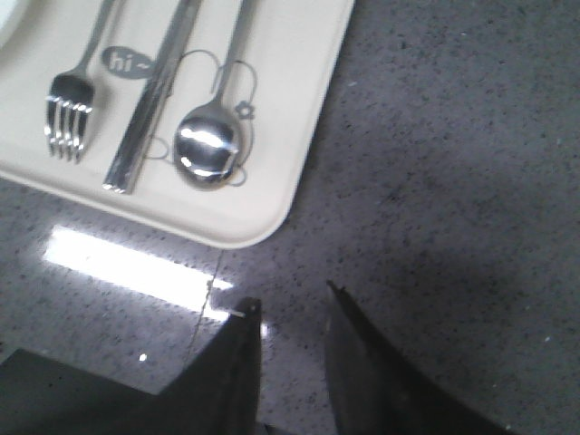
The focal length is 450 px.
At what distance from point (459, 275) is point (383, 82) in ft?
0.391

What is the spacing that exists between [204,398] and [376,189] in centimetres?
20.2

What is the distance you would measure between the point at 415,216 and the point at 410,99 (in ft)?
0.224

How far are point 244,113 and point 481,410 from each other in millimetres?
213

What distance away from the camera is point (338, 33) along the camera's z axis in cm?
25.3

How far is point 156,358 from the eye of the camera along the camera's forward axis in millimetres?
251

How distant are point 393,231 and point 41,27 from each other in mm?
234

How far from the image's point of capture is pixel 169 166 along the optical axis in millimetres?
257

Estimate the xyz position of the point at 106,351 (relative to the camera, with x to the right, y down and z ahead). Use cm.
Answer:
(-10.1, 8.0, 25.1)

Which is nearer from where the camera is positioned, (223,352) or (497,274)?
(223,352)

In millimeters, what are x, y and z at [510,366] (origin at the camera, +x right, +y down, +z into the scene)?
(125, 89, 251)

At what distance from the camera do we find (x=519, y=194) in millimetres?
258

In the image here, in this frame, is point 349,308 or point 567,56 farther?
point 567,56

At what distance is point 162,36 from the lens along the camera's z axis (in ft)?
0.856

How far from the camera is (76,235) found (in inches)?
10.07

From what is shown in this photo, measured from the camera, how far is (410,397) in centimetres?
6.9

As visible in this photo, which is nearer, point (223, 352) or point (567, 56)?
point (223, 352)

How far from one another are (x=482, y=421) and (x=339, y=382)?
1.53 inches

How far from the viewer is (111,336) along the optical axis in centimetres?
25.2

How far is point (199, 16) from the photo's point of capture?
26.2 cm

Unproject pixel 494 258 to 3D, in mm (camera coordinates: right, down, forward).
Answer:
(118, 29, 255)
